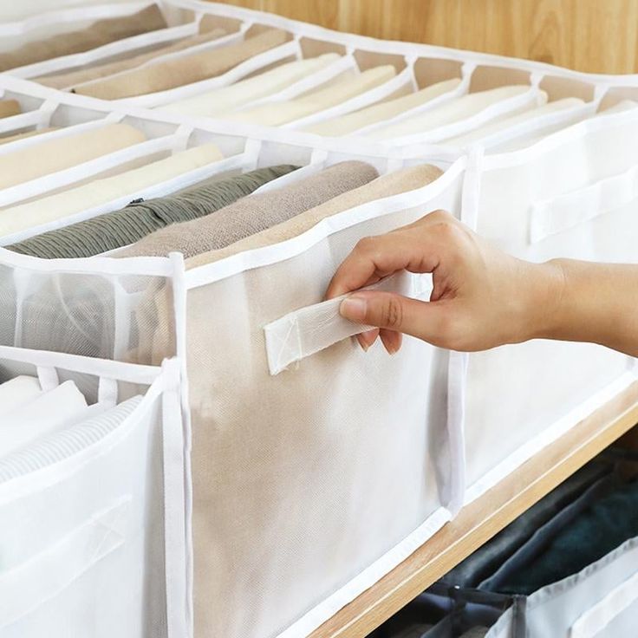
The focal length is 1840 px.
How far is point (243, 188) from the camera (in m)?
1.275
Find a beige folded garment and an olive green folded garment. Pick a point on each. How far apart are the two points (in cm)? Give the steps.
Beige folded garment: at (252, 213), depth ≈ 118.1 cm
Olive green folded garment: at (145, 217), depth ≈ 120.5 cm
Gap in the image plane ≈ 7.1 cm
Depth gap = 120.5 − 118.1 = 2.4 cm
Straight-line distance = √(gap in the image plane² + depth gap²) = √(7.1² + 2.4²) = 7.5 cm
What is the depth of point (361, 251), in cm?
114.2
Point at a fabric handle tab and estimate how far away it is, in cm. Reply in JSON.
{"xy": [328, 322], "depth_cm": 113.4}
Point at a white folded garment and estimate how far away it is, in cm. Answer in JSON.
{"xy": [250, 87], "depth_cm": 152.3}
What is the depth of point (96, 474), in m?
0.997
